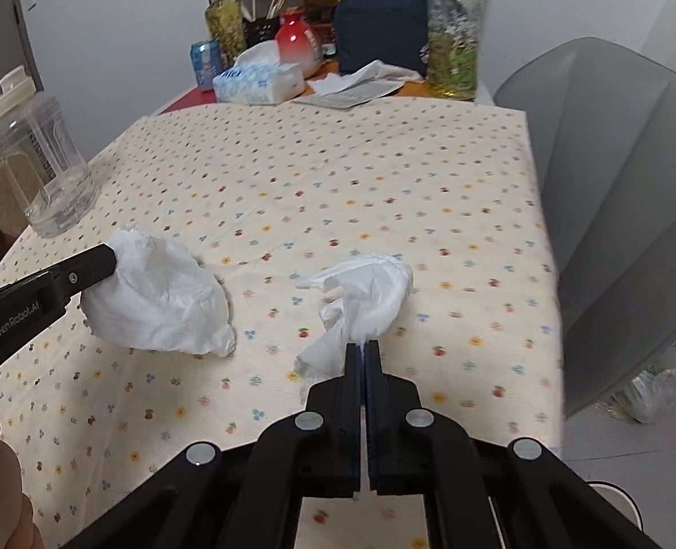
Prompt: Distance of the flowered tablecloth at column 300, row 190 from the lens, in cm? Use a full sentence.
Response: The flowered tablecloth at column 300, row 190 sits 34.0 cm from the camera.

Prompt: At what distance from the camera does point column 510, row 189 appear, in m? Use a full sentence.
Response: Looking through the camera, point column 510, row 189 is about 0.318 m away.

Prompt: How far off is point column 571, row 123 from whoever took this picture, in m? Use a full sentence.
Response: The range from the camera to point column 571, row 123 is 0.422 m.

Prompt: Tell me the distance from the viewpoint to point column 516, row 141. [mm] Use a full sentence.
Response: Point column 516, row 141 has a depth from the camera of 392 mm.

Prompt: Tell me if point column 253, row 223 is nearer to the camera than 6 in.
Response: No.

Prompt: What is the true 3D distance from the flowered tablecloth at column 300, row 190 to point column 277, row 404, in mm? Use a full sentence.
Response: As the crow flies, the flowered tablecloth at column 300, row 190 to point column 277, row 404 is 214 mm.

